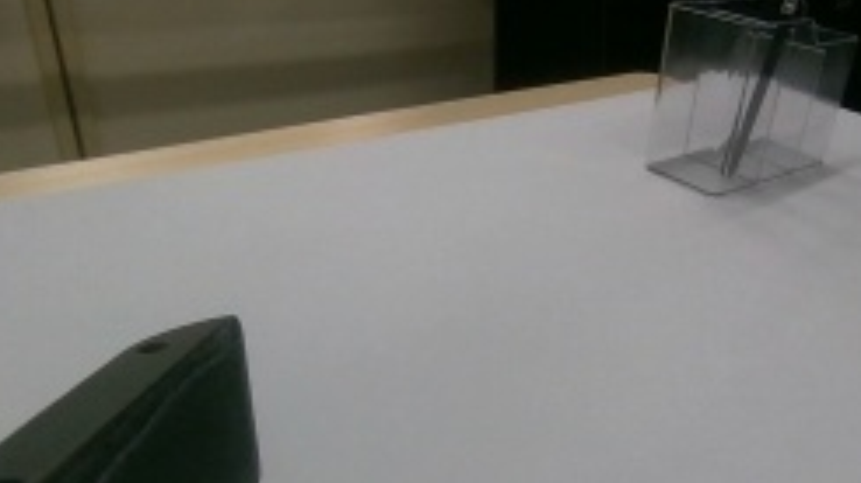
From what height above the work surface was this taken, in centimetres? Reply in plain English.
It's 16.6 centimeters up.
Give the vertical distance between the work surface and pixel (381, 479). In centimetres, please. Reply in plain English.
It's 0.0 centimeters up.
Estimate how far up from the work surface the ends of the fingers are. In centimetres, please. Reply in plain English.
The tips are 10.4 centimeters up.
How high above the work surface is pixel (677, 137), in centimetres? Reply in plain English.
Its height is 2.8 centimeters.
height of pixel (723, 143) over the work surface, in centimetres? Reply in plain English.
Its height is 3.2 centimeters.
